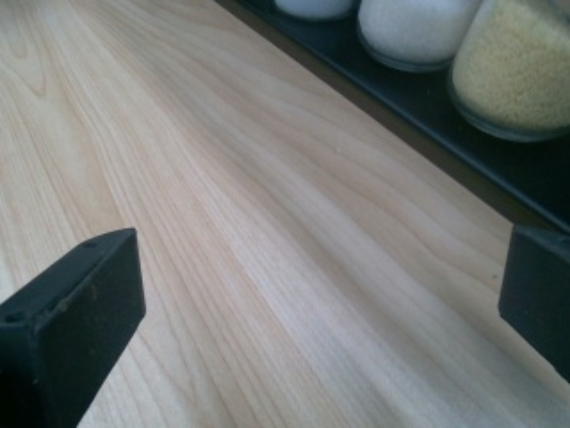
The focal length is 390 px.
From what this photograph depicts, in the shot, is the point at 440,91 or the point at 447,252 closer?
the point at 447,252

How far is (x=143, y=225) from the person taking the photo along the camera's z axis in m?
0.156

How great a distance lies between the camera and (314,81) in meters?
0.213

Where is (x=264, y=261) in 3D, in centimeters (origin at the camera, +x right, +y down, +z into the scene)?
(-0.8, 1.8, 14.8)

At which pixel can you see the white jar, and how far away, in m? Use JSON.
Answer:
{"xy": [414, 24], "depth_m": 0.177}

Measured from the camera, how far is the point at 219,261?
0.485 ft

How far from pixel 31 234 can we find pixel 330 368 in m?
0.126

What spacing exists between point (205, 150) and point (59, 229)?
7.0 centimetres

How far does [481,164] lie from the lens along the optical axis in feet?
0.530

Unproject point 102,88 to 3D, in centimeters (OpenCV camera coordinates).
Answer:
(-9.9, -6.8, 20.9)

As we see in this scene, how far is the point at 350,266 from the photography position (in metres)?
0.146

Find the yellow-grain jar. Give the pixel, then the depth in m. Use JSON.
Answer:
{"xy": [533, 61], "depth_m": 0.140}

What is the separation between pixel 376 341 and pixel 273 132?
108 millimetres

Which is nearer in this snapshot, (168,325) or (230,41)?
(168,325)

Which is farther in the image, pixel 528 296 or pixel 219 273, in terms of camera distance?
pixel 219 273

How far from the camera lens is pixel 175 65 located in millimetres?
223

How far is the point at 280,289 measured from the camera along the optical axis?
141 mm

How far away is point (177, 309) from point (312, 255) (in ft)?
0.174

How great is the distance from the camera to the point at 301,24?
23.1cm
